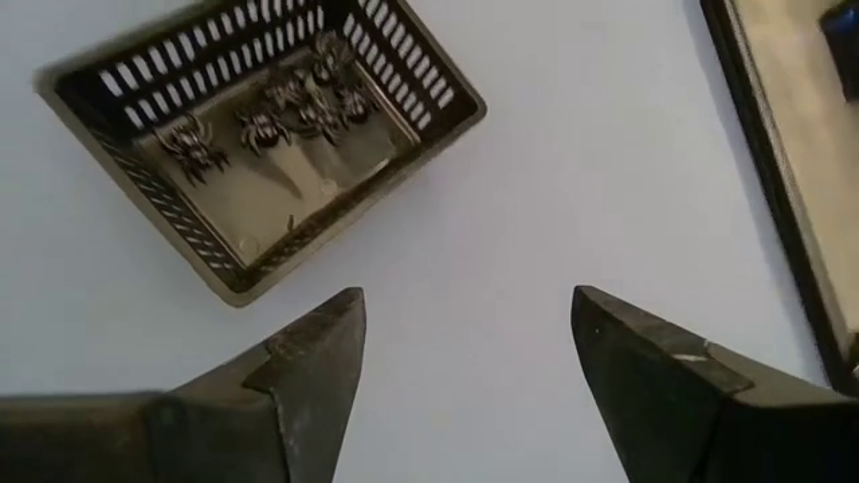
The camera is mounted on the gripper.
If the left and right halves of the photo were swapped, would the dark spider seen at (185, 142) end up in the left half?
Options: no | yes
no
Gripper's trailing side when heading for the dark spider, camera view: right or left?
Options: left | right
right
Using clock directions with 12 straight ahead, is the black slotted basket seen at (129, 86) nearer 9 o'clock or 3 o'clock for someone behind the camera facing the same way?
Options: 3 o'clock | 9 o'clock
9 o'clock
